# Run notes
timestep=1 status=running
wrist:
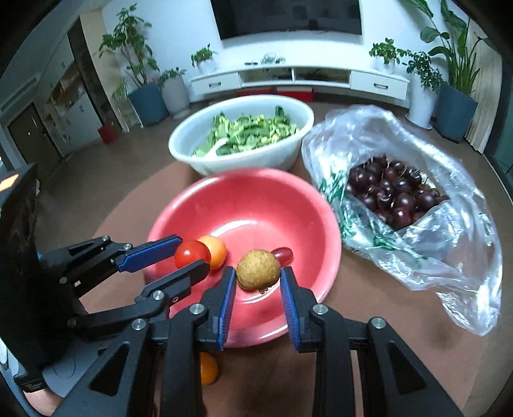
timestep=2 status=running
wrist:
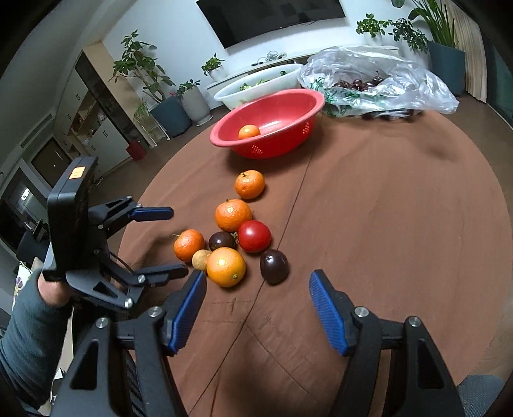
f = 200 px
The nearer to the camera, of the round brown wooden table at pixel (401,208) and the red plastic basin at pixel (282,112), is the round brown wooden table.
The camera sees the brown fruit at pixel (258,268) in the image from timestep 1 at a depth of 11.4 cm.
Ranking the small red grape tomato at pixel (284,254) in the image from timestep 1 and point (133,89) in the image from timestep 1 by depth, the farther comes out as point (133,89) in the image from timestep 1.
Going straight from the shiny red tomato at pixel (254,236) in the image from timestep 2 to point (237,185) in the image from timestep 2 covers 8.2 cm.
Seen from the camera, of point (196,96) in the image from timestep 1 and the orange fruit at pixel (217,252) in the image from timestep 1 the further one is point (196,96) in the image from timestep 1.
